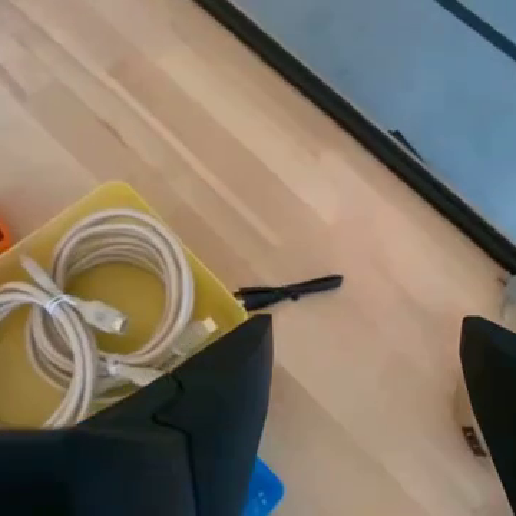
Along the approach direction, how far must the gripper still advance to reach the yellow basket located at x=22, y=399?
24.0 cm
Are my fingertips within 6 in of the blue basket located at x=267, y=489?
No
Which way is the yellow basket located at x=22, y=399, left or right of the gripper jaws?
Left
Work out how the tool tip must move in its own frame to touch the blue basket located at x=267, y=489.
5.7 cm to the left, 24.2 cm down, 17.8 cm forward
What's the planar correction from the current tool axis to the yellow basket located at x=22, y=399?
28.0 cm to the left, 20.6 cm down
